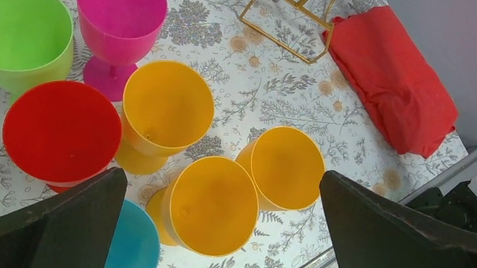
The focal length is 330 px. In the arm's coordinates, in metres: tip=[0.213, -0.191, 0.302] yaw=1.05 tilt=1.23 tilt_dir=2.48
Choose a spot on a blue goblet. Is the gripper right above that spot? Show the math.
Blue goblet: pixel (129, 253)
Where the gripper would land: (135, 220)
Offset right in the picture ≈ -0.019 m
Offset up in the picture ≈ -0.036 m
Picture right, in the arm's axes = (cos(yaw), sin(yaw)) = (cos(1.05), sin(1.05)) = (0.498, 0.867)
Picture up, in the arm's axes = (-sin(yaw), cos(yaw)) = (-0.867, 0.498)
Move = offset right · picture right + offset up · picture up = -0.019 · (0.498, 0.867) + (-0.036) · (-0.867, 0.498) = (0.022, -0.034) m
Goal = tip + move = (0.213, -0.191) + (0.022, -0.034) = (0.235, -0.225) m
Distance to move = √(0.022² + (-0.034)²) = 0.040 m
Lined up (within 0.02 m)? 0.040 ≥ 0.02, so no
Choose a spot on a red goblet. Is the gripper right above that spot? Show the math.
Red goblet: pixel (62, 131)
Where the gripper would land: (135, 220)
Offset right in the picture ≈ -0.086 m
Offset up in the picture ≈ 0.068 m
Picture right, in the arm's axes = (cos(yaw), sin(yaw)) = (cos(1.05), sin(1.05)) = (0.498, 0.867)
Picture up, in the arm's axes = (-sin(yaw), cos(yaw)) = (-0.867, 0.498)
Move = offset right · picture right + offset up · picture up = -0.086 · (0.498, 0.867) + 0.068 · (-0.867, 0.498) = (-0.102, -0.041) m
Goal = tip + move = (0.213, -0.191) + (-0.102, -0.041) = (0.111, -0.232) m
Distance to move = √((-0.102)² + (-0.041)²) = 0.110 m
Lined up (within 0.02 m)? 0.110 ≥ 0.02, so no
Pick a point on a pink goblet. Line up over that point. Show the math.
Pink goblet: pixel (120, 1)
Where the gripper would land: (135, 220)
Offset right in the picture ≈ -0.051 m
Offset up in the picture ≈ 0.217 m
Picture right, in the arm's axes = (cos(yaw), sin(yaw)) = (cos(1.05), sin(1.05)) = (0.498, 0.867)
Picture up, in the arm's axes = (-sin(yaw), cos(yaw)) = (-0.867, 0.498)
Move = offset right · picture right + offset up · picture up = -0.051 · (0.498, 0.867) + 0.217 · (-0.867, 0.498) = (-0.214, 0.064) m
Goal = tip + move = (0.213, -0.191) + (-0.214, 0.064) = (-0.001, -0.127) m
Distance to move = √((-0.214)² + 0.064²) = 0.223 m
Lined up before moving (within 0.02 m)? 0.223 ≥ 0.02, so no
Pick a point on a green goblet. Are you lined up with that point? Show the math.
Green goblet: pixel (14, 26)
Where the gripper would land: (135, 220)
Offset right in the picture ≈ -0.143 m
Offset up in the picture ≈ 0.166 m
Picture right, in the arm's axes = (cos(yaw), sin(yaw)) = (cos(1.05), sin(1.05)) = (0.498, 0.867)
Picture up, in the arm's axes = (-sin(yaw), cos(yaw)) = (-0.867, 0.498)
Move = offset right · picture right + offset up · picture up = -0.143 · (0.498, 0.867) + 0.166 · (-0.867, 0.498) = (-0.215, -0.041) m
Goal = tip + move = (0.213, -0.191) + (-0.215, -0.041) = (-0.002, -0.232) m
Distance to move = √((-0.215)² + (-0.041)²) = 0.219 m
Lined up (within 0.02 m)? 0.219 ≥ 0.02, so no
